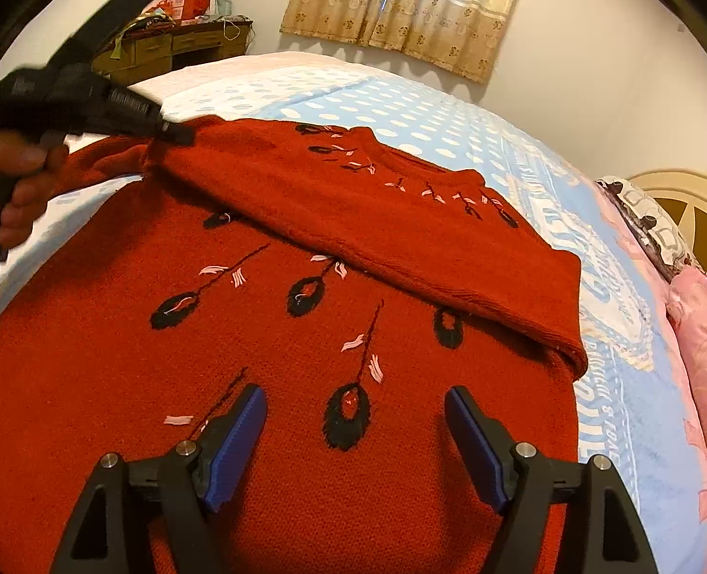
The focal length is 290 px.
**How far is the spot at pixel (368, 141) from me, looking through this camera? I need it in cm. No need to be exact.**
32cm or so.

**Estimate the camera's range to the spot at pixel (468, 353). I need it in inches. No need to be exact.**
It's about 6in away.

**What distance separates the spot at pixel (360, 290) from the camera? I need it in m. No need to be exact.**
Roughly 0.16m.

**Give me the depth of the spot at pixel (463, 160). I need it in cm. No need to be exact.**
38cm, roughly.

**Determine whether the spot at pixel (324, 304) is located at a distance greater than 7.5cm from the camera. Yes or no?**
yes

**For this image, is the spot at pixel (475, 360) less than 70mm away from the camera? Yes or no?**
no

